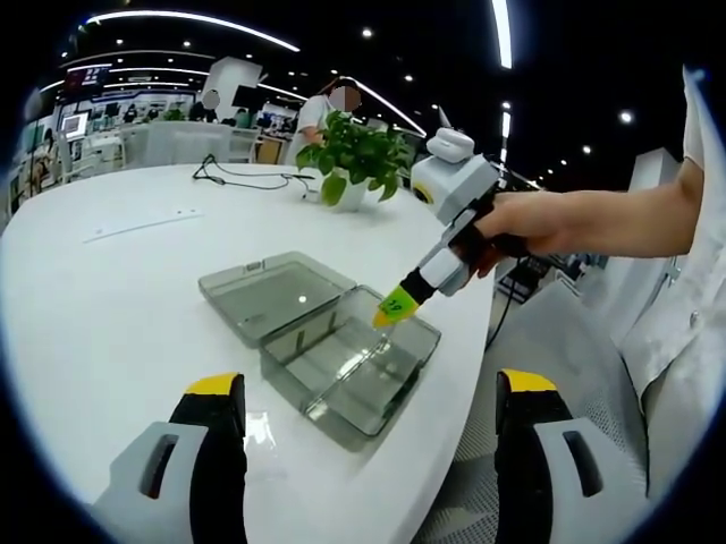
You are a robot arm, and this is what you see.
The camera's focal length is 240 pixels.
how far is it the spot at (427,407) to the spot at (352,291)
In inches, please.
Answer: Looks like 6.2 in.
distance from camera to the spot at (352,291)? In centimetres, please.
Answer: I'd say 28.1 cm.
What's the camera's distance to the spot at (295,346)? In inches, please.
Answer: 8.5 in, roughly.
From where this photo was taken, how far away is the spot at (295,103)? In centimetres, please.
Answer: That's 442.8 cm.
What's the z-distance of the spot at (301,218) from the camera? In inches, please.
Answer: It's about 21.8 in away.
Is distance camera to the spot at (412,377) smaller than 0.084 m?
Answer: no
